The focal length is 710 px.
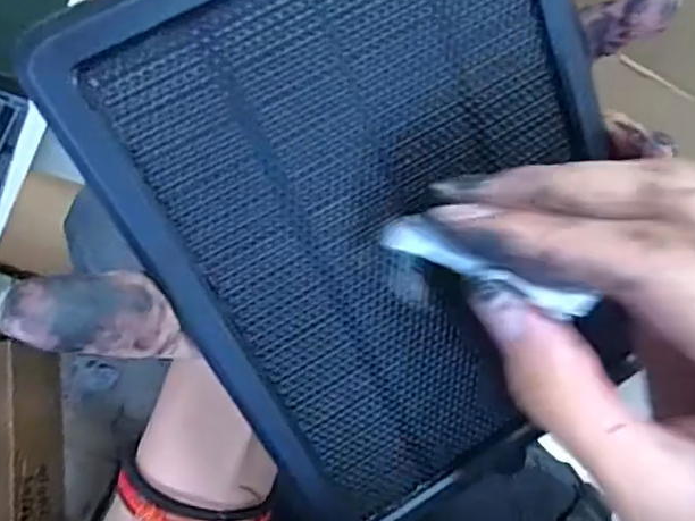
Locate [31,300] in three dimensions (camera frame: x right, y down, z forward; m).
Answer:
(-0.059, 0.007, 0.137)

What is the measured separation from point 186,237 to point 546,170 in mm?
80

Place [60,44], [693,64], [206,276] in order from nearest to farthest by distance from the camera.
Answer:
[60,44] < [206,276] < [693,64]

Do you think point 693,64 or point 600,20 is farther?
point 693,64

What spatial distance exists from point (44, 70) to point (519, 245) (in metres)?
0.097

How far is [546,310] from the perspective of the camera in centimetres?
14.4

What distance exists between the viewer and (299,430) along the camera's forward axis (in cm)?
18.9

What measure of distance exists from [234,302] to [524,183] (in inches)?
2.83

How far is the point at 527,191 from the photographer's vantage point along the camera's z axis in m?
0.152

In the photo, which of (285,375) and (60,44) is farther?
(285,375)

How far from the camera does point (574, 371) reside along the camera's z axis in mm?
147

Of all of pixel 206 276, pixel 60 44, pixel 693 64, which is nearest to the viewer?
pixel 60 44

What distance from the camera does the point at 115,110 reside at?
143mm

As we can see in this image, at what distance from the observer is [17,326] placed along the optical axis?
0.446ft

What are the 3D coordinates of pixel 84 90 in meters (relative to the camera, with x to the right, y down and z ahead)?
(-0.050, -0.033, 0.138)

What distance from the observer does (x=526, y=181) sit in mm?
152

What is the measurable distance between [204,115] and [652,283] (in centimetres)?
9.7

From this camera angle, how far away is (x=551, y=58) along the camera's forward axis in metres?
0.171

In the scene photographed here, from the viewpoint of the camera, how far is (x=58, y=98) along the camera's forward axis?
13.7 cm

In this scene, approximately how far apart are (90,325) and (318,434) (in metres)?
0.074

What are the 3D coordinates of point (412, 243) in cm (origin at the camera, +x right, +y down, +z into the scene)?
(1.5, -0.4, 15.7)
